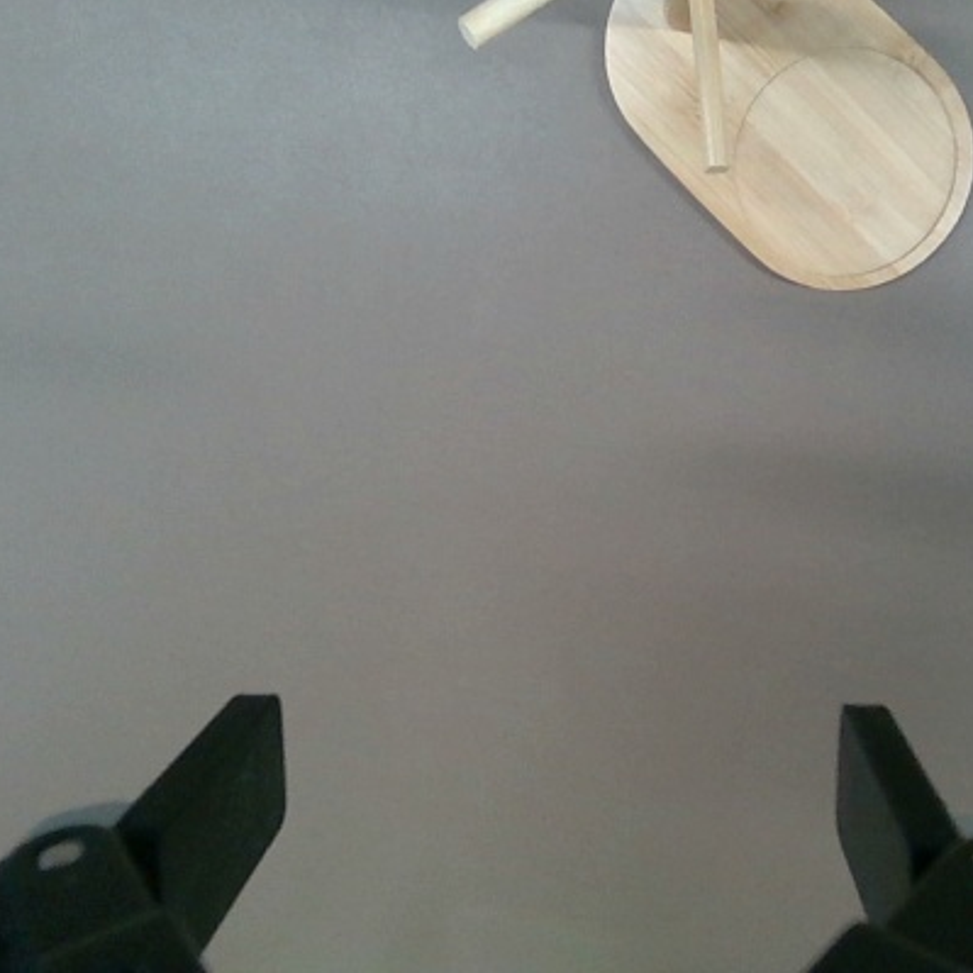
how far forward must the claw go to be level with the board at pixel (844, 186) about 36.7cm
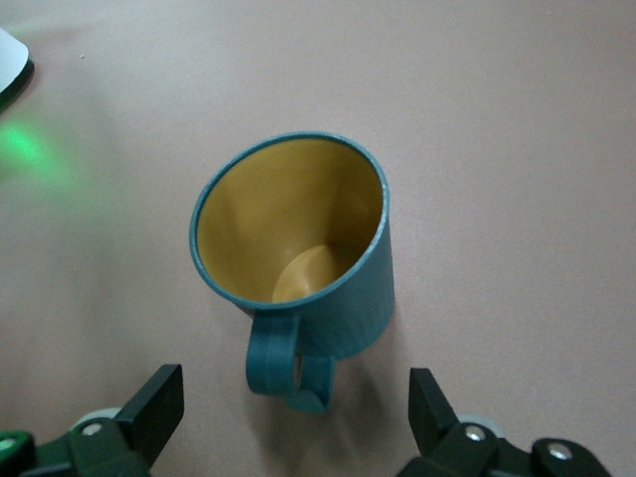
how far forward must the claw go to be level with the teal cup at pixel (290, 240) about 7.8cm
